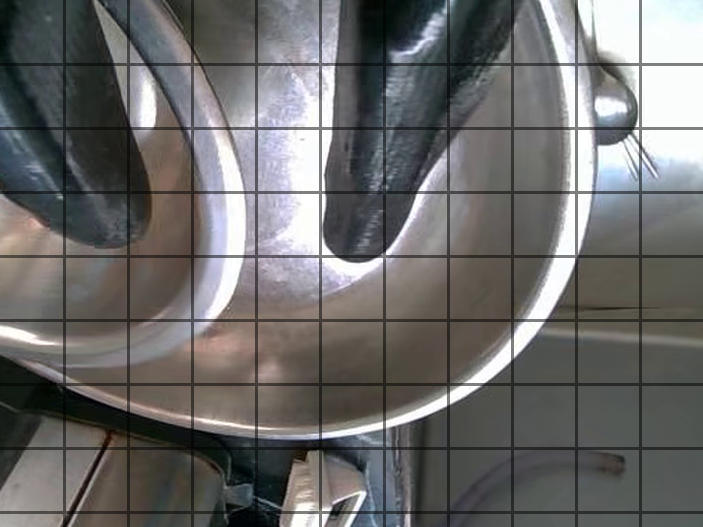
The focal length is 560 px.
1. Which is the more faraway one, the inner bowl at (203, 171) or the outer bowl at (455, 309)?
the outer bowl
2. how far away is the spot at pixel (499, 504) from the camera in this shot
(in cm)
approximately 41.4 cm
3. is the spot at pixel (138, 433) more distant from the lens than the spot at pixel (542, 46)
yes
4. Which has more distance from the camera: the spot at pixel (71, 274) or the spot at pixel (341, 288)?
the spot at pixel (341, 288)
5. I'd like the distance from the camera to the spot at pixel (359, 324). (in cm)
approximately 17.9 cm
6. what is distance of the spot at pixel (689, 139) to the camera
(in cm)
approximately 38.5 cm
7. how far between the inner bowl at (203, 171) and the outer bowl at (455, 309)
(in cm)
approximately 8.6 cm
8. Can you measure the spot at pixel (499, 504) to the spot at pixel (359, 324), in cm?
approximately 30.0 cm
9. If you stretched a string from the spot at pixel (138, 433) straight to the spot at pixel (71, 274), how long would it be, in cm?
approximately 13.9 cm
